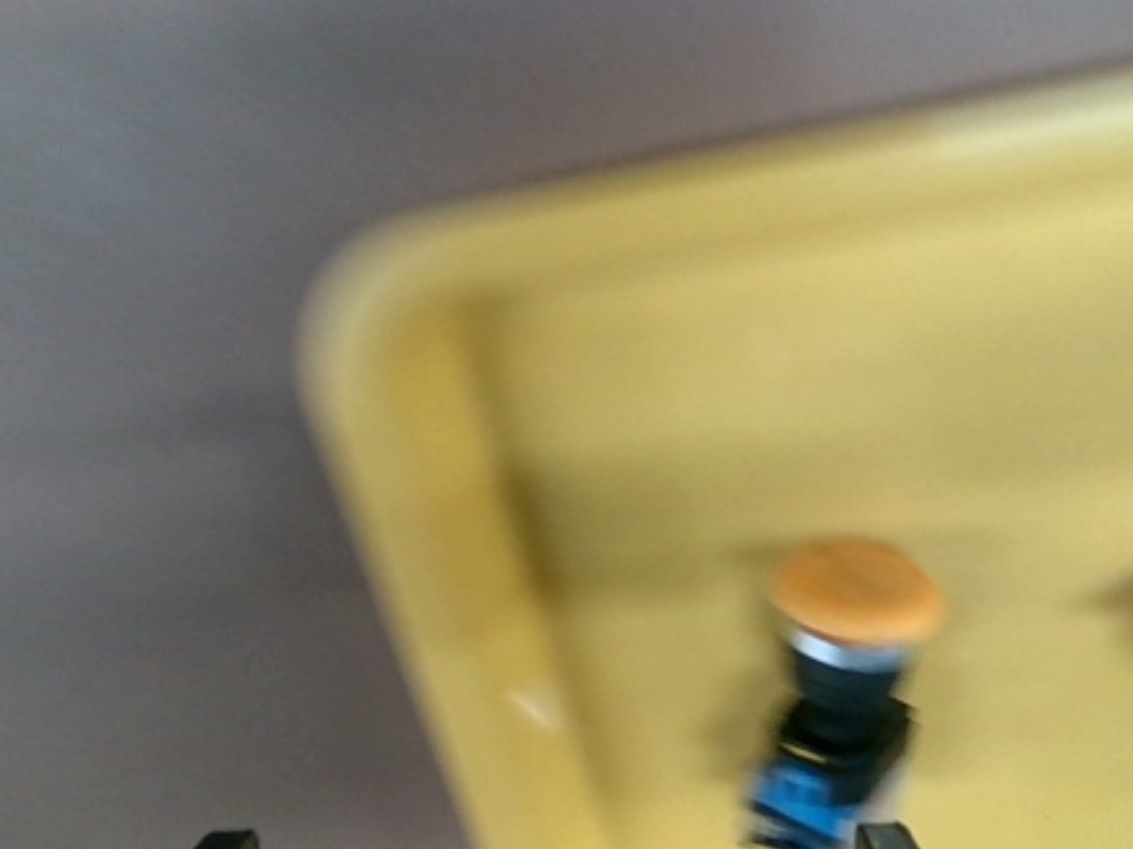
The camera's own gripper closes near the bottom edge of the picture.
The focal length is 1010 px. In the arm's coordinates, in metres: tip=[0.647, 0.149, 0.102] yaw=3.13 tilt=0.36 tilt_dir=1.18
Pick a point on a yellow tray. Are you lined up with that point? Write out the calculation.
Yellow tray: at (1074, 337)
Spot straight below the gripper: (635, 530)
Offset right in the picture ≈ 0.099 m
Offset up in the picture ≈ 0.053 m
Picture right, in the arm's axes = (cos(yaw), sin(yaw)) = (cos(3.13), sin(3.13)) = (-1.000, 0.012)
Picture up, in the arm's axes = (-sin(yaw), cos(yaw)) = (-0.012, -1.000)
Move = offset right * picture right + offset up * picture up = 0.099 * (-1.000, 0.012) + 0.053 * (-0.012, -1.000) = (-0.100, -0.052) m
Goal = tip + move = (0.647, 0.149) + (-0.100, -0.052) = (0.547, 0.097) m
Length of the move = sqrt((-0.100)^2 + (-0.052)^2) = 0.113 m
Lined up (within 0.02 m)? 0.113 >= 0.02, so no
